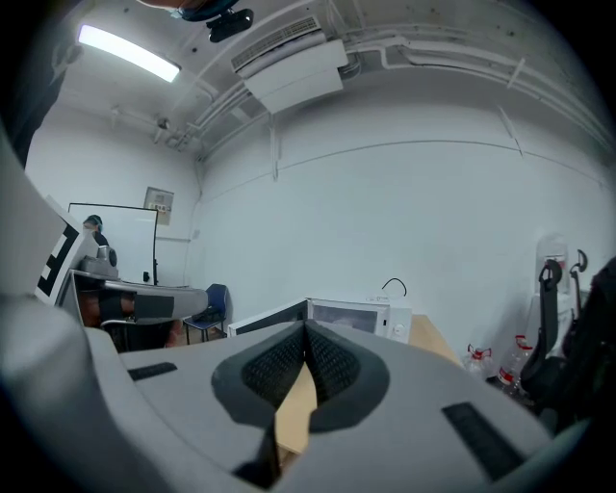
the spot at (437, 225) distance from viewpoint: 80 cm
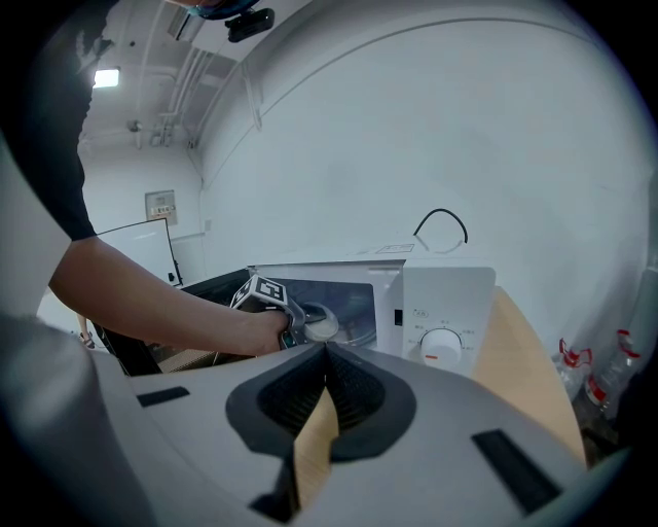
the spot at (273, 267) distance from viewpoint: 29 cm
